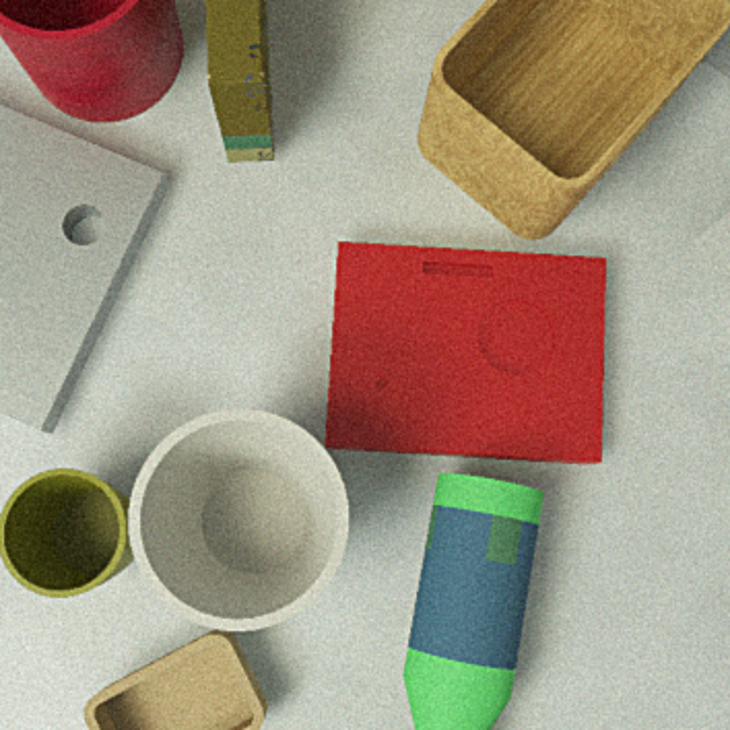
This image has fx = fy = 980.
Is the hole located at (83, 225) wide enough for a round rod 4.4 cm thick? No
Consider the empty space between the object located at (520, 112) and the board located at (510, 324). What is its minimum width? 1.2 cm
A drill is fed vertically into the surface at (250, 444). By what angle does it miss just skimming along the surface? 11 deg
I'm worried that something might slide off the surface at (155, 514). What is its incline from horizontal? 80 deg
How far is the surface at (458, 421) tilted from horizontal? 0 deg
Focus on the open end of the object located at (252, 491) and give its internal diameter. 8.0 cm
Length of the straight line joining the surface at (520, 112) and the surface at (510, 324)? 11.5 cm
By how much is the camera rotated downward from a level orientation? 80 deg
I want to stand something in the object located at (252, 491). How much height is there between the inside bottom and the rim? 7.9 cm
